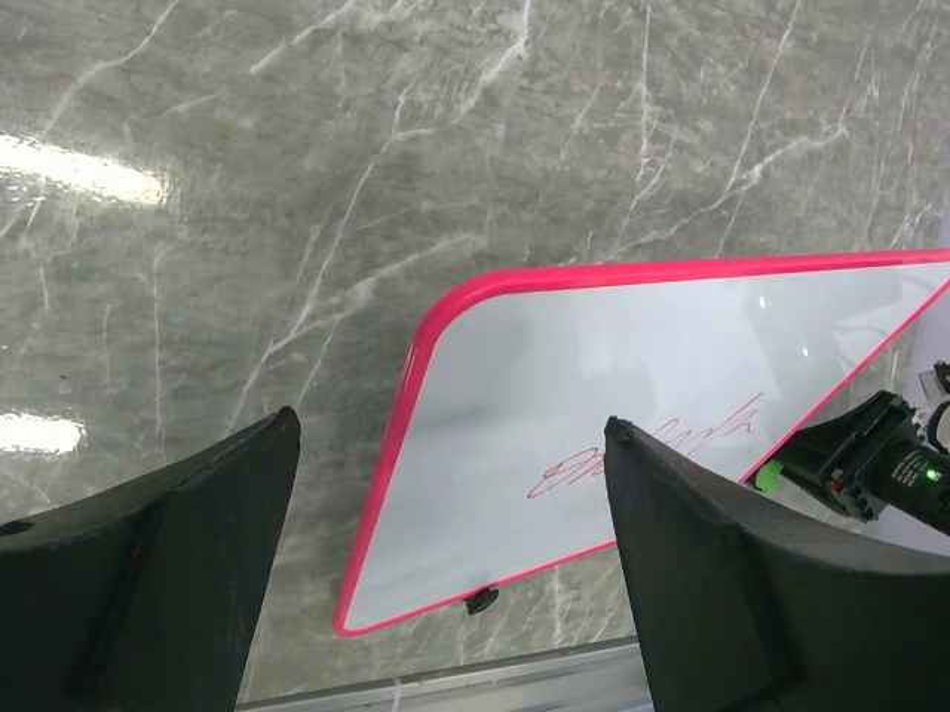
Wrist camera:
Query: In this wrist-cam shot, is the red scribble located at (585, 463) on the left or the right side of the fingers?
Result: I'd say right.
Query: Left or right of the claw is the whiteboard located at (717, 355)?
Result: I'm going with right.
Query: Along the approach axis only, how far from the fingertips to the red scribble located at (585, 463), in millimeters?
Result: That'd be 73 mm.
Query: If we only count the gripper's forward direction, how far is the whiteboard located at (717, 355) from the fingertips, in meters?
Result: About 0.098 m along the axis.
